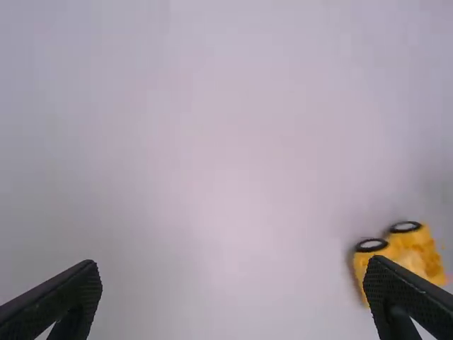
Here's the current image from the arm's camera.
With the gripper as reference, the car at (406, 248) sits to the right.
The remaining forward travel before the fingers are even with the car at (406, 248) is 12.7 centimeters.
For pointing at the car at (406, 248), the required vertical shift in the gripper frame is down.
